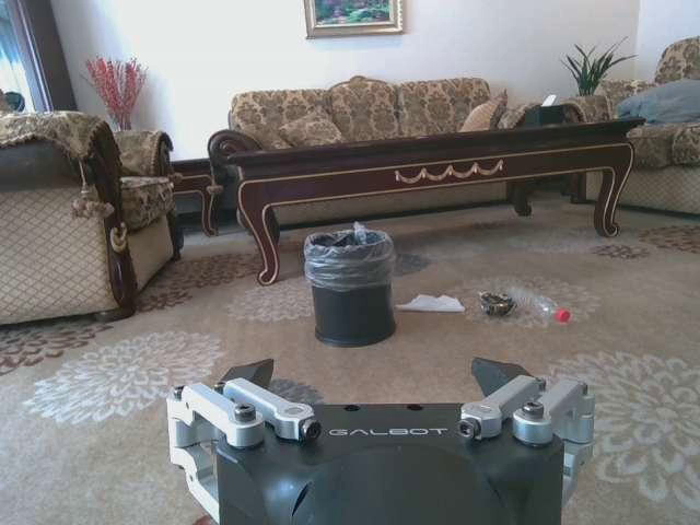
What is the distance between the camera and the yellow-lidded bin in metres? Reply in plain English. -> I don't see the yellow-lidded bin anywhere in the frame.
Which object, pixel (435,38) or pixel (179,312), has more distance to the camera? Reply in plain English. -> Pixel (435,38) is the farther one.
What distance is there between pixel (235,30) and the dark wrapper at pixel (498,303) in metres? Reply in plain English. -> It's about 3.13m.
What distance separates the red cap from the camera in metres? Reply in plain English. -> 1.09m from the camera.
